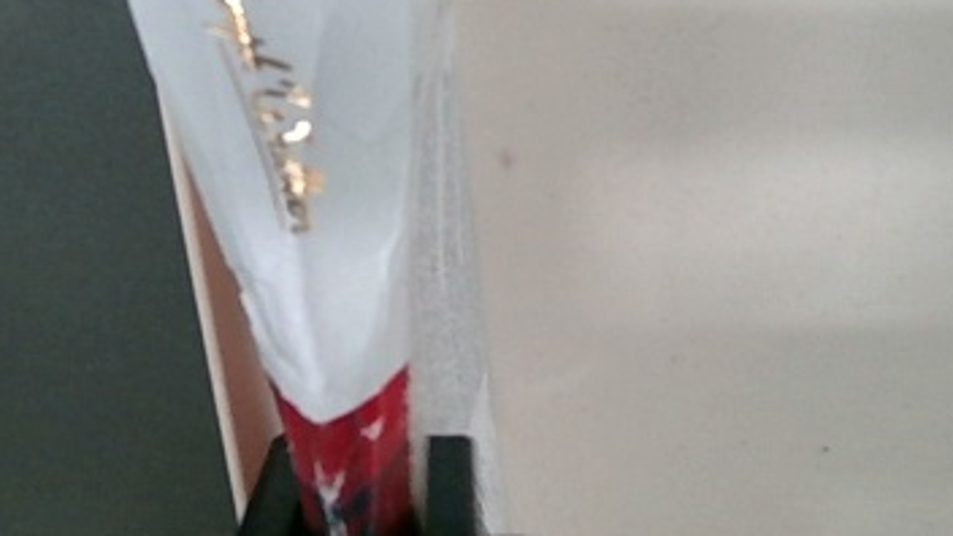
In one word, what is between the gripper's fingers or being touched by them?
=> package
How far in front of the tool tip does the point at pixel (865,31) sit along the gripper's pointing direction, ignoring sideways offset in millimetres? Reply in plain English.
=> About 64 millimetres.
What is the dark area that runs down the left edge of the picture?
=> a plain dark grey-green surface
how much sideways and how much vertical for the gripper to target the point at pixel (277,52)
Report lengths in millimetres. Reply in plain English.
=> Slide 4 millimetres left and 71 millimetres up.
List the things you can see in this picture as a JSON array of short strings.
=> ["white and red package with shiny gold lettering", "two dark gripper fingers", "pale beige surface", "dark grey-green surface"]
